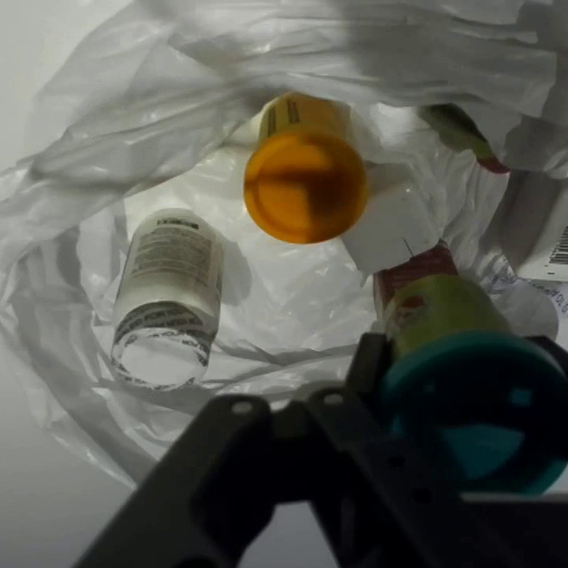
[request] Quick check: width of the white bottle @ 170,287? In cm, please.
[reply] Just about 4.4 centimetres.
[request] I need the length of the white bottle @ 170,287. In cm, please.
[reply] I'd put the white bottle @ 170,287 at 8.9 centimetres.
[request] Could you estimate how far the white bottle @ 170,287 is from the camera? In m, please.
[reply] It's 0.247 metres away.
